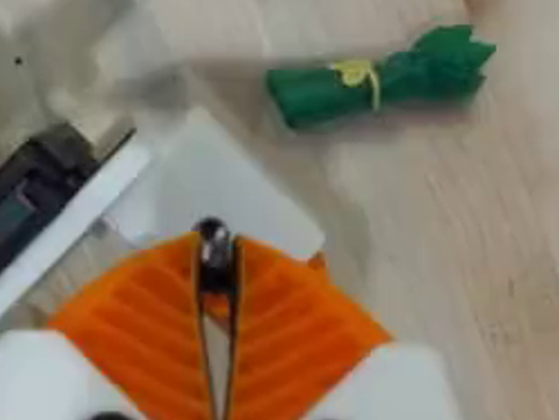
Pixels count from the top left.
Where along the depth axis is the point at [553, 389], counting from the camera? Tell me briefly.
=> The z-distance from the camera to the point at [553, 389] is 43 centimetres.
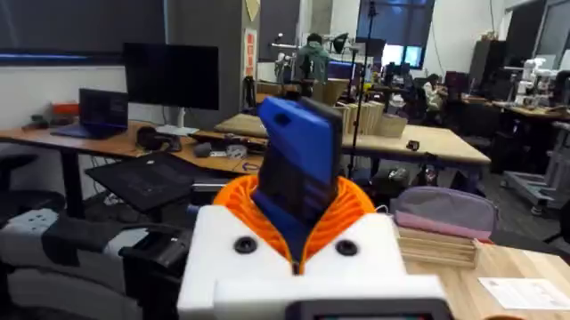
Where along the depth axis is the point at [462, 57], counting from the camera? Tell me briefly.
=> The z-distance from the camera to the point at [462, 57] is 586 centimetres.
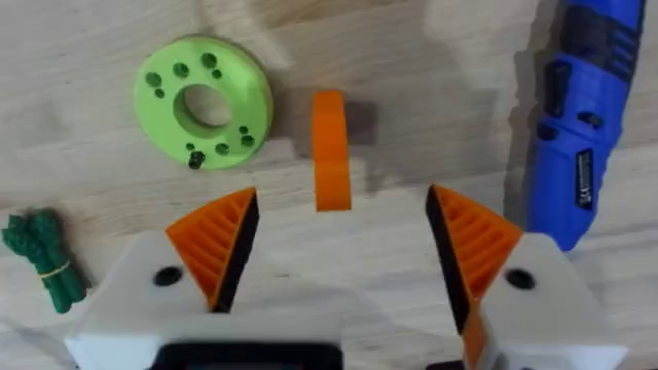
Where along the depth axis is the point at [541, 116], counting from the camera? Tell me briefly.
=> The z-distance from the camera to the point at [541, 116] is 25 centimetres.
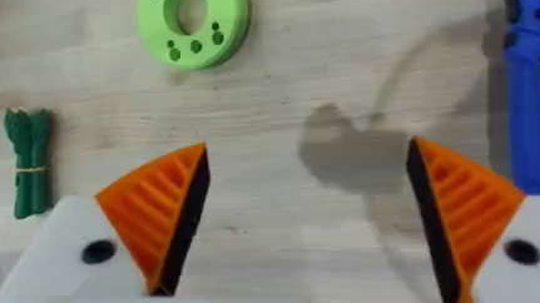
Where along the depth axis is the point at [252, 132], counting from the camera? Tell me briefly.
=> The z-distance from the camera to the point at [252, 132] is 36 centimetres.
